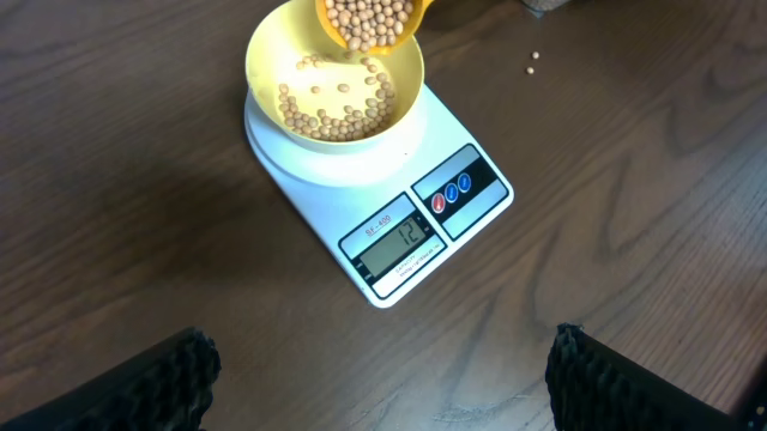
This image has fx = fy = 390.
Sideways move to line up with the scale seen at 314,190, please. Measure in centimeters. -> left: 5.4
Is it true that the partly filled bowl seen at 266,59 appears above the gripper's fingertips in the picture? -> yes
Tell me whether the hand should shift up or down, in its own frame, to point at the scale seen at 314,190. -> down
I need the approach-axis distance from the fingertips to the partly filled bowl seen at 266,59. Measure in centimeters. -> 22.1
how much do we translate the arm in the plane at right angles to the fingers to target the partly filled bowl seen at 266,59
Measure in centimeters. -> left: 8.4, up: 5.1
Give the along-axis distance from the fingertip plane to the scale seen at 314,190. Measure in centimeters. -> 20.3
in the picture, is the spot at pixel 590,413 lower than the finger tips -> yes
